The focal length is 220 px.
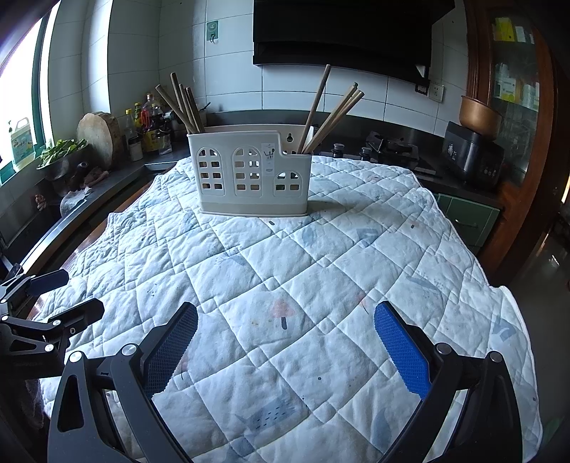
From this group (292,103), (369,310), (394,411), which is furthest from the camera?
(292,103)

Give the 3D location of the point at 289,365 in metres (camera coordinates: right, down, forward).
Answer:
(0.005, 0.111, 0.176)

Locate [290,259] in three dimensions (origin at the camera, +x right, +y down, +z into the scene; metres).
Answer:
(0.009, 0.022, 0.284)

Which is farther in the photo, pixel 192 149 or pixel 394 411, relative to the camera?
pixel 192 149

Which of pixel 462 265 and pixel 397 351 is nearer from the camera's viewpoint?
pixel 397 351

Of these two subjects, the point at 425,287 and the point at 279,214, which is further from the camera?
the point at 279,214

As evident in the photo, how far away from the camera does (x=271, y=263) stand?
27.8 centimetres

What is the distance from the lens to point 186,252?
0.952 ft

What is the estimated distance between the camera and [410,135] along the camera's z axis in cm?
94.7

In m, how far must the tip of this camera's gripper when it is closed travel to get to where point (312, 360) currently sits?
0.091

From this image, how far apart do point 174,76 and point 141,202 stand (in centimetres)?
30.4

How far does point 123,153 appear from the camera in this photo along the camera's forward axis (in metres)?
0.735

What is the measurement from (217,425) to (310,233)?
0.278 metres

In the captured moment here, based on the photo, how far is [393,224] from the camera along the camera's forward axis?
0.354 m

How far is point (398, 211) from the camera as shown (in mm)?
389

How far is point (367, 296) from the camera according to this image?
0.238 meters

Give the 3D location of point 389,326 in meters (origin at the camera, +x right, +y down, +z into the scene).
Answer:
(0.050, 0.039, 0.090)

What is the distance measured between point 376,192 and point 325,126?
0.793 feet

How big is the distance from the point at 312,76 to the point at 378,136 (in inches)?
17.98

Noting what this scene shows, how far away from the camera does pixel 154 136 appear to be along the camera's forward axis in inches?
29.89

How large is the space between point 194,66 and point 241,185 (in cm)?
112.8

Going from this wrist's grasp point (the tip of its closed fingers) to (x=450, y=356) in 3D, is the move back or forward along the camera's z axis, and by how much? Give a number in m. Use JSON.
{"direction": "back", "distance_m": 0.075}

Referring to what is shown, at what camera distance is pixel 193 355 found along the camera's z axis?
6.97 inches

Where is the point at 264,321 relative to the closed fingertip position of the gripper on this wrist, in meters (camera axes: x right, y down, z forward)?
(-0.021, 0.044, 0.083)

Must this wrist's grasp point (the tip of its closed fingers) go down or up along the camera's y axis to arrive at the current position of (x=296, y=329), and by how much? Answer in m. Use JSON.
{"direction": "down", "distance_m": 0.050}

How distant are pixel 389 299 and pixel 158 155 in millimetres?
982

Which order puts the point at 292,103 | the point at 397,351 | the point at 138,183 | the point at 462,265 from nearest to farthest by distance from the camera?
1. the point at 397,351
2. the point at 462,265
3. the point at 138,183
4. the point at 292,103
